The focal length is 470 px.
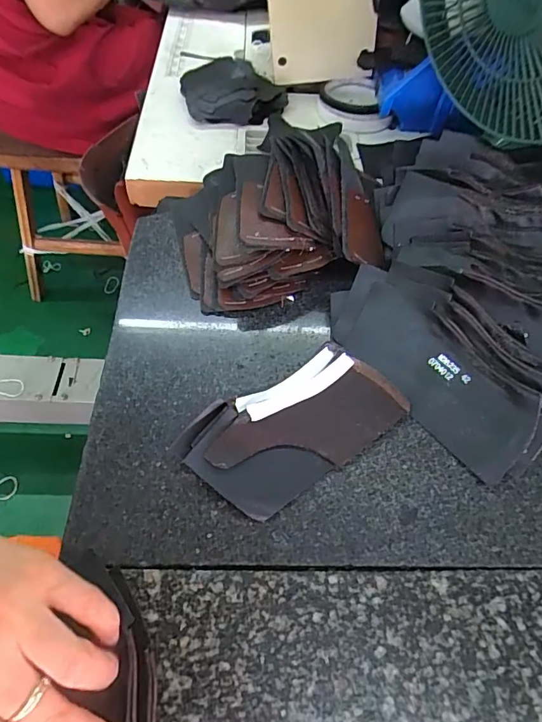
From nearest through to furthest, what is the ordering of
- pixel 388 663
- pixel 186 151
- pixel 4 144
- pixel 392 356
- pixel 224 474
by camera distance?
pixel 388 663, pixel 224 474, pixel 392 356, pixel 186 151, pixel 4 144

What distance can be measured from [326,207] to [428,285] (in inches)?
4.65

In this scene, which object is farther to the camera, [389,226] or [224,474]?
[389,226]

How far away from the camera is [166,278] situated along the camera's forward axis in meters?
0.434

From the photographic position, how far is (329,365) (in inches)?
14.41

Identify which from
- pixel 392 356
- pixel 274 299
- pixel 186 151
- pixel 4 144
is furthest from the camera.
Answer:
pixel 4 144

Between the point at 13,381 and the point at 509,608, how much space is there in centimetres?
93.9

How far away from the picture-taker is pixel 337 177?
437 mm

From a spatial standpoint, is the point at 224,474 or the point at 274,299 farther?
the point at 274,299

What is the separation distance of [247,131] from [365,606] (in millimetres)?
563

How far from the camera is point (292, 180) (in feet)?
1.431

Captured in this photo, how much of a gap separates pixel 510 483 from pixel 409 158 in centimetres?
34.9

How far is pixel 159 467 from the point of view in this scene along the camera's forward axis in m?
0.328

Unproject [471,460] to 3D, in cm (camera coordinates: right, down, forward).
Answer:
(14.6, 7.3, 33.9)

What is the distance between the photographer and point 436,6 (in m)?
0.463

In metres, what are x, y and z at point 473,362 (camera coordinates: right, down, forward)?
(0.153, 0.001, 0.354)

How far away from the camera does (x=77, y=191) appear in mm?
1451

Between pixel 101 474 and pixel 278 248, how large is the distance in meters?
0.225

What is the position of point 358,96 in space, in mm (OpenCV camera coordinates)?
(125, -378, 667)

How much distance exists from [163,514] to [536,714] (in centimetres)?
24.3

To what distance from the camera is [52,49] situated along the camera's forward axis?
2.839 ft

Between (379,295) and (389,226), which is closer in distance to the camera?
(379,295)

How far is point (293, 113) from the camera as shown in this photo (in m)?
0.625
